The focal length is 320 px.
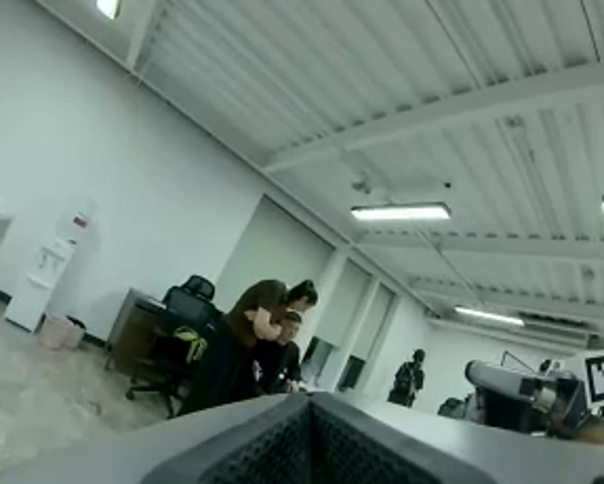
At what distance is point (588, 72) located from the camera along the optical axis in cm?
127.6

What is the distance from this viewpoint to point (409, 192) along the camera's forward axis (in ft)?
11.483

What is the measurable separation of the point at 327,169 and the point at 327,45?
1.790 meters

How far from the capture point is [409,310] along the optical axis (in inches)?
221.98

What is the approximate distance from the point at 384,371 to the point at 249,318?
382.2 centimetres

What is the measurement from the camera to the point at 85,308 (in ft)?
10.071

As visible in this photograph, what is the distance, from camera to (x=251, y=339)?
92.33 inches

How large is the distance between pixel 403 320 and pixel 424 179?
3254 millimetres

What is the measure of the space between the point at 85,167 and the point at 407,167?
3.397m

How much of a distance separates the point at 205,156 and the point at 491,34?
329.5 centimetres

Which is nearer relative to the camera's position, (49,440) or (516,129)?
(49,440)

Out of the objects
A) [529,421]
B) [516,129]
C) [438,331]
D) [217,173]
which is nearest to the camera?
[529,421]

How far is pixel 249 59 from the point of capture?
2.610 m

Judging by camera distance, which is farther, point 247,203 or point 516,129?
point 247,203

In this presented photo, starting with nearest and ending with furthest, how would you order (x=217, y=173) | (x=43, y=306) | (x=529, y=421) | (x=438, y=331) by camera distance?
(x=529, y=421), (x=43, y=306), (x=217, y=173), (x=438, y=331)

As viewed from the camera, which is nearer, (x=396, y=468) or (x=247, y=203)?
(x=396, y=468)

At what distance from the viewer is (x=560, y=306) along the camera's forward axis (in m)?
3.827

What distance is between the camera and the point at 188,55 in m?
2.847

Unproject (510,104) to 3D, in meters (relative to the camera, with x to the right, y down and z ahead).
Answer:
(1.266, -0.842, 1.652)

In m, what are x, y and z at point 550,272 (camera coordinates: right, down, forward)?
(3.136, 0.389, 3.430)

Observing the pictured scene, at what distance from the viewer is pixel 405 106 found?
7.744 feet

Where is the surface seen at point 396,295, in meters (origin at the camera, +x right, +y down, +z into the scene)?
(1.708, 0.973, 5.595)

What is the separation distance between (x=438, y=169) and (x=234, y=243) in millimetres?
2613
